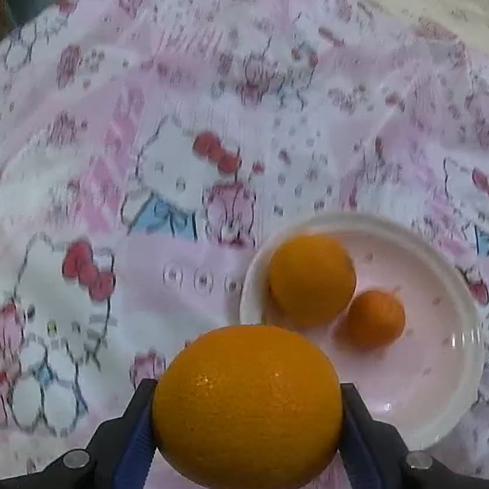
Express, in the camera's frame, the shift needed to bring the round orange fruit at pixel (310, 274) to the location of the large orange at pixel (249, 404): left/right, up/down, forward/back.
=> 1.6 inches left, then 1.7 inches down, then 5.6 inches back
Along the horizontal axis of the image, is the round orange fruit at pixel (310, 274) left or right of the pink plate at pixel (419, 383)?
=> left
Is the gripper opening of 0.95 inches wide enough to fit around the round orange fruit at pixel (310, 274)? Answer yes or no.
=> no
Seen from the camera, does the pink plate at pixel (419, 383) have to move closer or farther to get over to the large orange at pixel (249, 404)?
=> closer
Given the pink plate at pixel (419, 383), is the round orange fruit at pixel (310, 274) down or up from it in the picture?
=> up
